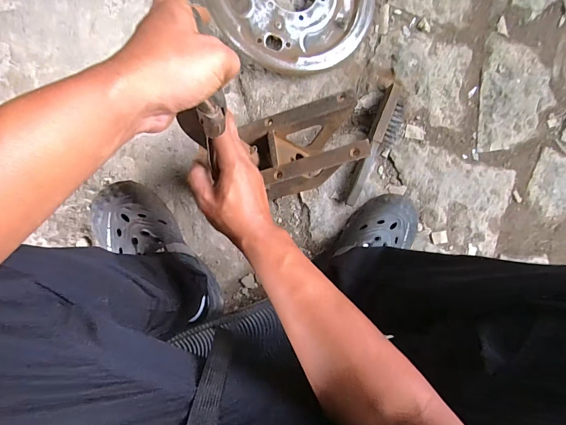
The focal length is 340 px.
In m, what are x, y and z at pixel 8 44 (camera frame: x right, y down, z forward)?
(-0.462, -0.284, 0.586)

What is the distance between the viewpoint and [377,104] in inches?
25.15

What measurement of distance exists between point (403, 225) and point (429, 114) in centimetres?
23.2

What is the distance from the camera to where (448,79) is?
0.656m

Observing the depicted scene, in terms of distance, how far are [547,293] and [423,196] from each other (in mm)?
390

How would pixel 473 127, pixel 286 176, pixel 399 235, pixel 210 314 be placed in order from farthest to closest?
pixel 473 127 > pixel 399 235 > pixel 210 314 > pixel 286 176

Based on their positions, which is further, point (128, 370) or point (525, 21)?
point (525, 21)

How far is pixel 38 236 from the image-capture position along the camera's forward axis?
1.911 ft

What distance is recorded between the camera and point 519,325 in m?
0.286

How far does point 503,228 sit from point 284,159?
1.583 ft

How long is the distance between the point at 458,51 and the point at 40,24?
76.0 centimetres

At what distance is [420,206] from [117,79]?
580 millimetres

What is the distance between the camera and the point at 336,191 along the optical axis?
627mm

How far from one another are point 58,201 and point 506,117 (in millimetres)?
749

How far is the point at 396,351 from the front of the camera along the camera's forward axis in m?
0.293

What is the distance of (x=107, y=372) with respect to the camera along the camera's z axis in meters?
0.267

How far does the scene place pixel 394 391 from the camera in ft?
0.859

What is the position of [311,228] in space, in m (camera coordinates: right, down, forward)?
(0.052, 0.030, 0.629)

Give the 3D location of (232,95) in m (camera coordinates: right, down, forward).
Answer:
(-0.091, -0.212, 0.622)

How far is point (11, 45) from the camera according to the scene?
1.925ft

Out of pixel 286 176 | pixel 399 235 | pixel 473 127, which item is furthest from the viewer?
pixel 473 127

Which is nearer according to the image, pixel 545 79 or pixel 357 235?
pixel 357 235

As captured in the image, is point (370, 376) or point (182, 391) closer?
point (370, 376)
